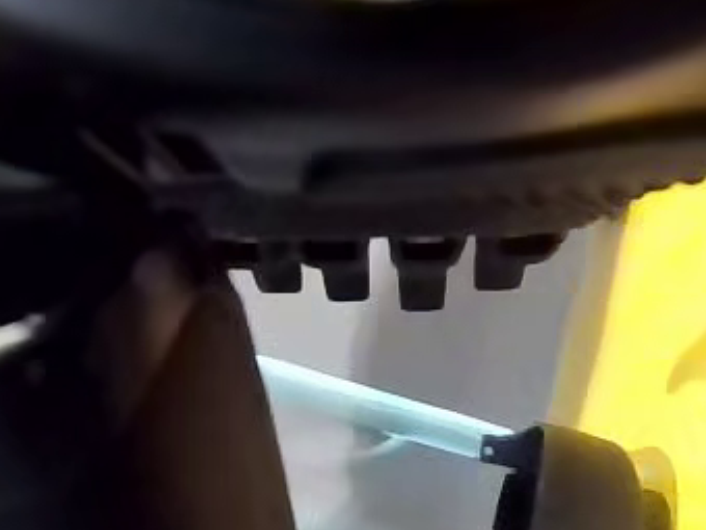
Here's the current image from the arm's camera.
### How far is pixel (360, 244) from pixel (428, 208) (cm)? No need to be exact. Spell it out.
Five centimetres

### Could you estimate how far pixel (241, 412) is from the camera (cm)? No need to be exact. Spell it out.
Seven centimetres

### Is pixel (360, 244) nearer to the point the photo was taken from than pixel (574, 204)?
No

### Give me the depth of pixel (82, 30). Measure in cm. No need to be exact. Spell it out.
Five centimetres

